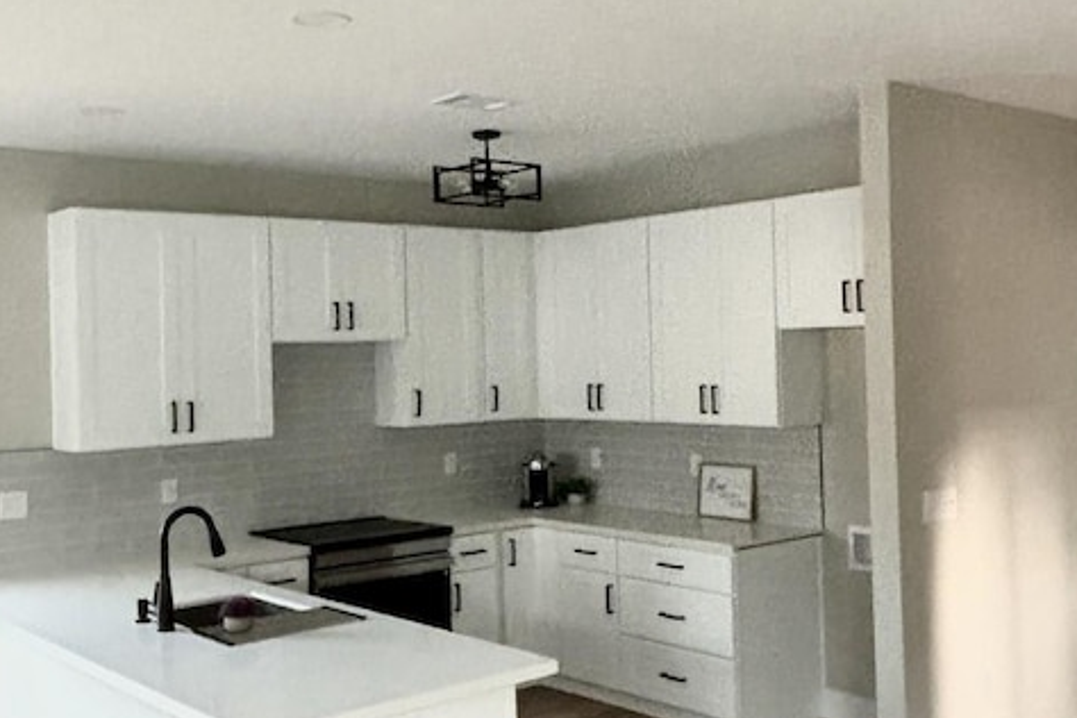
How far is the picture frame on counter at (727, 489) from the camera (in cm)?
609.4
